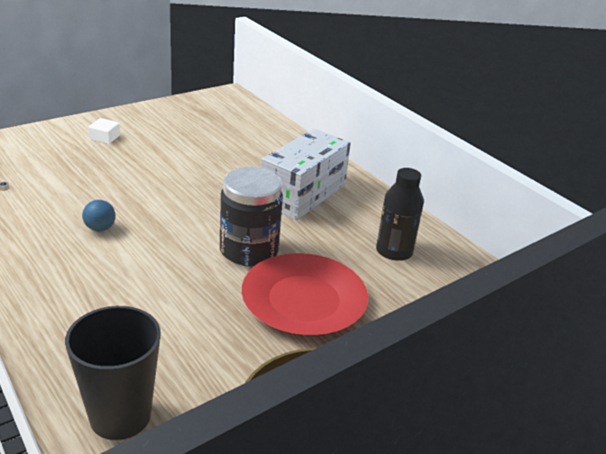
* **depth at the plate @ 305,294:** 83.0 cm
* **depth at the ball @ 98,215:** 88.0 cm
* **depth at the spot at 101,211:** 88.1 cm
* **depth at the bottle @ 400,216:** 86.9 cm
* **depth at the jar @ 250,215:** 82.3 cm
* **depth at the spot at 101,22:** 142.0 cm
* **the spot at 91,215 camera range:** 87.9 cm
